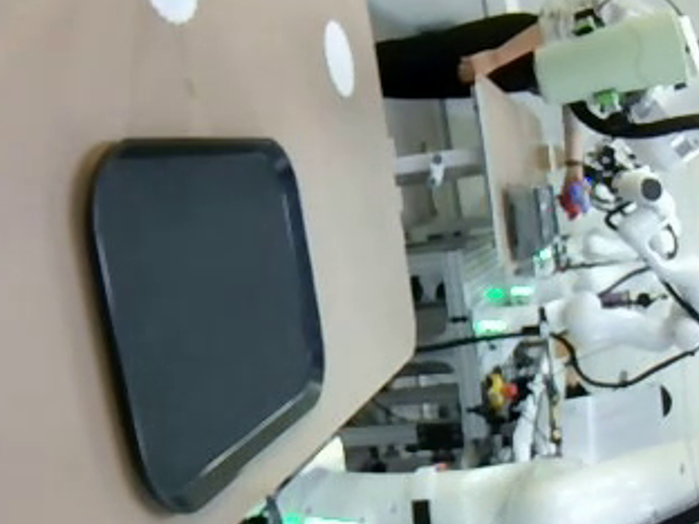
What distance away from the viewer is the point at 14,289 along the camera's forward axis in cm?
43.6

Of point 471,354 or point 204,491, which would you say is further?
point 471,354

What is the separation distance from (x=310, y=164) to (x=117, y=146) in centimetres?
38.4

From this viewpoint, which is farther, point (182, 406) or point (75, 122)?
point (182, 406)

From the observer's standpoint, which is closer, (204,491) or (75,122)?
(75,122)

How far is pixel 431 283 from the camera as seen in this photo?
2787 mm

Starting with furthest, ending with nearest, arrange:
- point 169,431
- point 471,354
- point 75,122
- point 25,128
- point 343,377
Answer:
point 471,354
point 343,377
point 169,431
point 75,122
point 25,128

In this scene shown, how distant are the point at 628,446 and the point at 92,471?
7.471ft

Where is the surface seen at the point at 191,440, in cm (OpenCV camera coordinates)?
(-11.9, 13.2, 59.4)

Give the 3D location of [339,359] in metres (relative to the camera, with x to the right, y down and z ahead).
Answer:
(-0.011, 0.108, 0.901)

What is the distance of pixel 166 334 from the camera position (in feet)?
1.896

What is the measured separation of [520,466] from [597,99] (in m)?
0.498

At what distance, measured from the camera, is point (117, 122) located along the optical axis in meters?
0.552

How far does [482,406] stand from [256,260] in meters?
1.945

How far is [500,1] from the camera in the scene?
3597 mm

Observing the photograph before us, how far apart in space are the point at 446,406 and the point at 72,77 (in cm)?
237.7

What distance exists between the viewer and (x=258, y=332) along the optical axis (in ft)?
2.375

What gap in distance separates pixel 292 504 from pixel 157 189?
0.604 metres

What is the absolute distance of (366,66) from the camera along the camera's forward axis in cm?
114.0

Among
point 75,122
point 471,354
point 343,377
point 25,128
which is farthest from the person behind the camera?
point 471,354

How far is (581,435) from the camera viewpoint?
2.558 meters

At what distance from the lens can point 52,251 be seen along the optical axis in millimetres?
473

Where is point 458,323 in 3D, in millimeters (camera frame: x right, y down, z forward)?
(365, 204, 2717)
